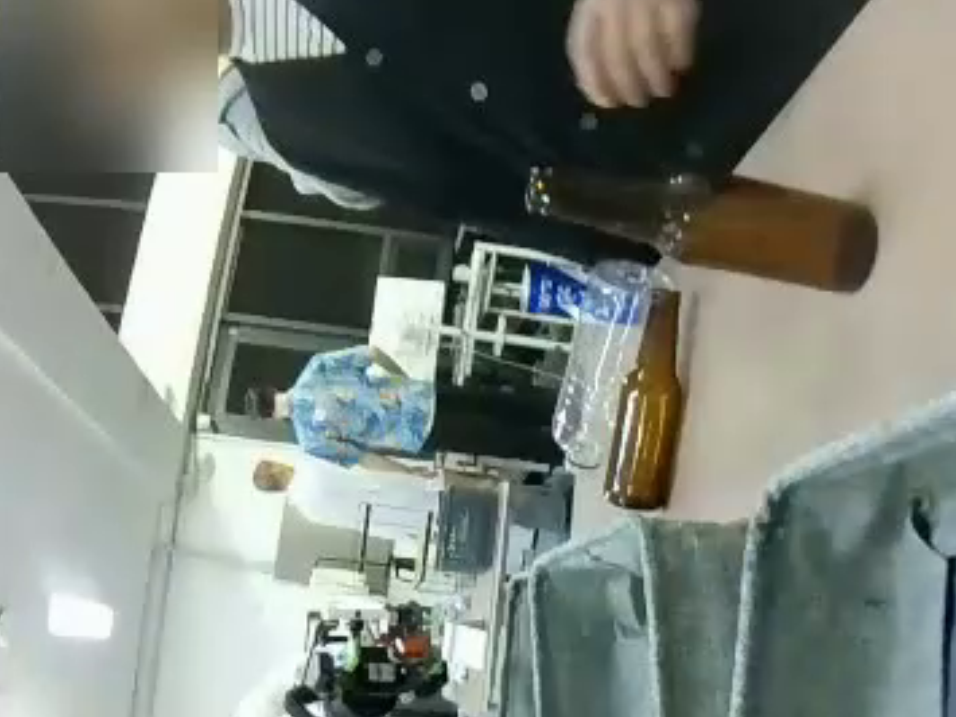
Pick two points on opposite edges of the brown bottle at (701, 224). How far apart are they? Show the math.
Physical span ≈ 4.2 cm
Edges: (694, 262), (709, 185)
Apparent span = √((709 - 694)² + (262 - 185)²) = 78 px
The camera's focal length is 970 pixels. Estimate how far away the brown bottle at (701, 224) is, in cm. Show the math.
Distance from the camera = focal length × physical span / apparent span = 970 × 4.2 / 78 = 52.2 cm
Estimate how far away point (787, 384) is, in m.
0.611
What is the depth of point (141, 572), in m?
5.241
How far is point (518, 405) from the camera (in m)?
4.700
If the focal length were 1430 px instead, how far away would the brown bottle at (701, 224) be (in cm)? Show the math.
Distance from the camera = focal length × physical span / apparent span = 1430 × 4.2 / 78 = 77.0 cm
